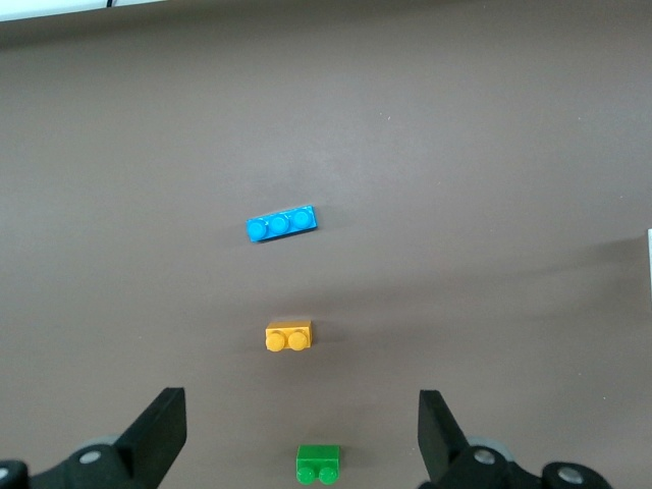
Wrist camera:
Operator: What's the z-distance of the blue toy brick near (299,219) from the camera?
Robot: About 54.1 centimetres
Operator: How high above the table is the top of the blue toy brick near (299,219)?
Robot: About 4.6 centimetres
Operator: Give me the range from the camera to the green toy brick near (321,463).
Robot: About 57.9 centimetres
